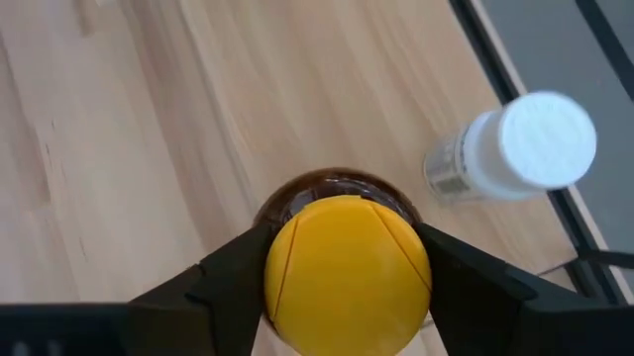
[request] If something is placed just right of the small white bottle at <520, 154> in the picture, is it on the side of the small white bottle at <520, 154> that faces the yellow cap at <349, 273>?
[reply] no
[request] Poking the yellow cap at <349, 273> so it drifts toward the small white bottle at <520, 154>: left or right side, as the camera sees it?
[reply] left
